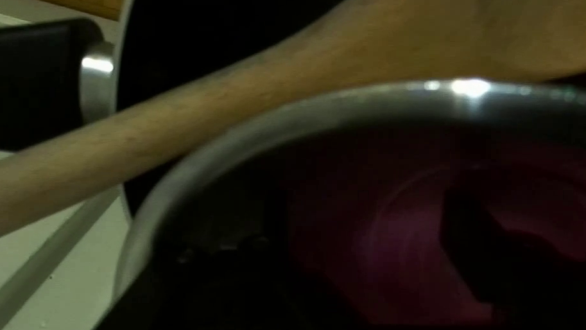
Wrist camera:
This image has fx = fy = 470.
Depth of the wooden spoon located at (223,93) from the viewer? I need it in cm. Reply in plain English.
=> The wooden spoon located at (223,93) sits about 10.7 cm away.
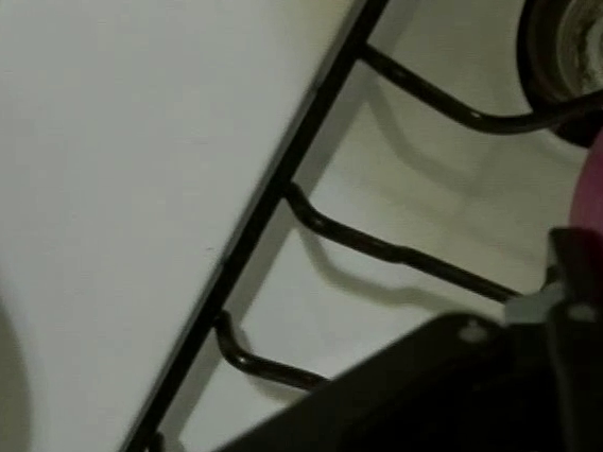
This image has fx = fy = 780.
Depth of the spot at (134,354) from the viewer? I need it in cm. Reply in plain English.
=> The spot at (134,354) sits about 31.1 cm away.
